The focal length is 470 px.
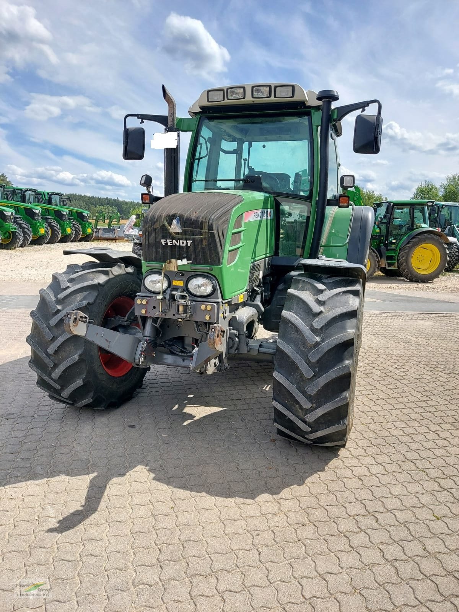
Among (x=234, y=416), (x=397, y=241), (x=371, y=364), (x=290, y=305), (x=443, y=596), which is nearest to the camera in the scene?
(x=443, y=596)

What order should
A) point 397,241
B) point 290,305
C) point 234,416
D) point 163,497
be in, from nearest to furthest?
point 163,497, point 290,305, point 234,416, point 397,241

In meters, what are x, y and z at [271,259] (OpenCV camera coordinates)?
(0.40, -0.45, 4.52)

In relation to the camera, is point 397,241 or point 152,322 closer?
point 152,322

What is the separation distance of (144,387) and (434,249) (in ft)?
38.0

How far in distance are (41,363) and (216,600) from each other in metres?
2.28

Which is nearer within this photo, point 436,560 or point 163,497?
point 436,560

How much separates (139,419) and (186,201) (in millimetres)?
1828

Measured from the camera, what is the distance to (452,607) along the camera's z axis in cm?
211

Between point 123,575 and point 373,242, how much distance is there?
13728 mm

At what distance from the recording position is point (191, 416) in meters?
4.00

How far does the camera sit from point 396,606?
211 cm

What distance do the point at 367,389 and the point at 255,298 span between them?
1649 mm

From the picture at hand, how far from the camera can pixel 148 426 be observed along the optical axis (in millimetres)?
3781

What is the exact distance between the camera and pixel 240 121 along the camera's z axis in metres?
4.60

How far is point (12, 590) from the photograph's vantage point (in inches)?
83.8

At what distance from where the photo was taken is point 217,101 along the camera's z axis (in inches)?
173

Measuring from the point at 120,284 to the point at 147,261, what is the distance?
2.21 feet

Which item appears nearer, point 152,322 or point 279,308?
point 152,322

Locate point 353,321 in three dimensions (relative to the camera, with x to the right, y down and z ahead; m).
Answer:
(0.84, 0.10, 3.19)

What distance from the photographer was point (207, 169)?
4.68 metres

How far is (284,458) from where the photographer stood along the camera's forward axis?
10.9 ft

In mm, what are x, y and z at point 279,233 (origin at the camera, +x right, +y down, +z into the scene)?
(482, -709, 4562)
